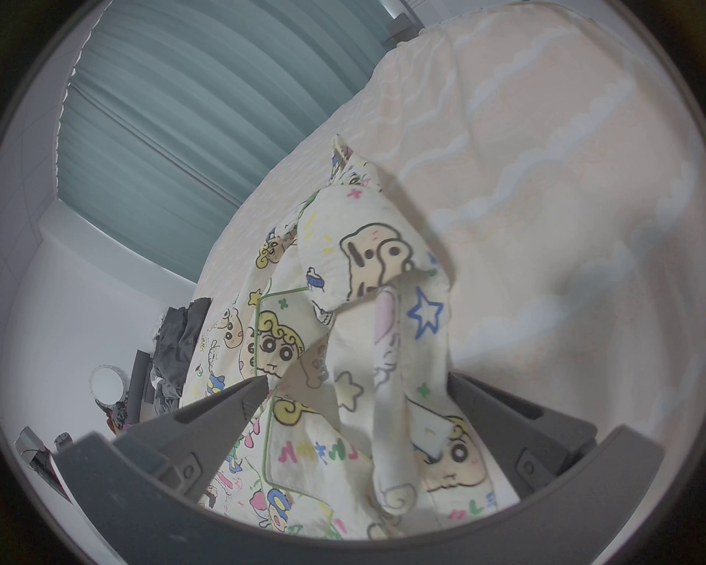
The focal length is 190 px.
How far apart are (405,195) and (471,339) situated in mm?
123

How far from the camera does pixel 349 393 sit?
0.313ft

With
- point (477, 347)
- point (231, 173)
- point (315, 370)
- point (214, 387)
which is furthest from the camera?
point (231, 173)

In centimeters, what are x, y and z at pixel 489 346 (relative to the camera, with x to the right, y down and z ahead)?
(6.2, 2.9, 7.3)

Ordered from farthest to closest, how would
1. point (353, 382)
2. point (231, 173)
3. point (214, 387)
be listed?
point (231, 173) → point (214, 387) → point (353, 382)

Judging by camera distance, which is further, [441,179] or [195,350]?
[195,350]

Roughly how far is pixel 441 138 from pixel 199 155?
1741 millimetres

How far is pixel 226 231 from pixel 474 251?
131.4 cm

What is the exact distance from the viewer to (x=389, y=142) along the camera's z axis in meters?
0.208

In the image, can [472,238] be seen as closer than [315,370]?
Yes

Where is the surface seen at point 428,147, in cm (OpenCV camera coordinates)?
(7.4, -13.2, 15.5)

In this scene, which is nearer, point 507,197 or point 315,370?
point 507,197

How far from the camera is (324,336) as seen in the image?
0.444 ft

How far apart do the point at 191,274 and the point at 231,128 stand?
195.4cm

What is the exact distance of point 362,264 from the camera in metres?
0.095

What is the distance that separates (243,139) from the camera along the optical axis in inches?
40.55

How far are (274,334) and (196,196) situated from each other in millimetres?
1922

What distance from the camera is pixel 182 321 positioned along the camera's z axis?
0.532m

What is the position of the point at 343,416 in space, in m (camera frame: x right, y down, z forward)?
(-0.005, 0.074, 0.093)

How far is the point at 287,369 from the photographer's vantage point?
0.404ft

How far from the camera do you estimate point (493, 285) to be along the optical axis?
0.082m

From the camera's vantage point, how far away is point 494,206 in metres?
0.094

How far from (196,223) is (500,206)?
2.232m
